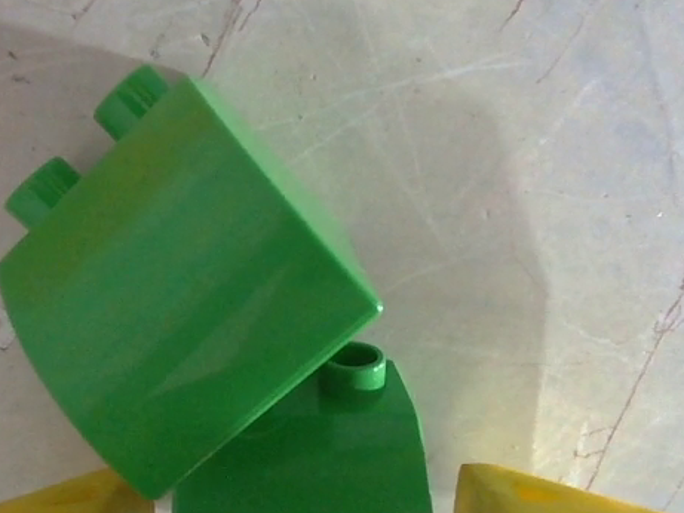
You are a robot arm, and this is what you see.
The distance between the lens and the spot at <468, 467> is 8.8 cm.
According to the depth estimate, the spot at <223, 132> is 5.5 cm from the camera.
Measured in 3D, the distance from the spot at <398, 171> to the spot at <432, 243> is 1.2 cm.
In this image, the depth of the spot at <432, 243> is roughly 8.7 cm.
